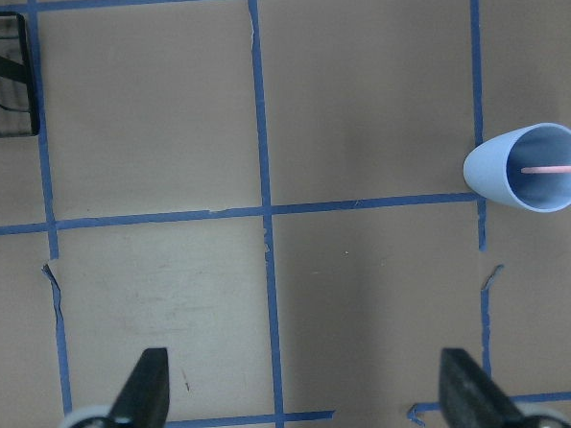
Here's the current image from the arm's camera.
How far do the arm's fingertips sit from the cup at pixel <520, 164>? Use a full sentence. The cup at pixel <520, 164> sits 16.5 in from the gripper's fingertips.
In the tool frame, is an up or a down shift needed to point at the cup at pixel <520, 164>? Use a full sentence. For pointing at the cup at pixel <520, 164>, the required vertical shift in the end effector's frame is up.
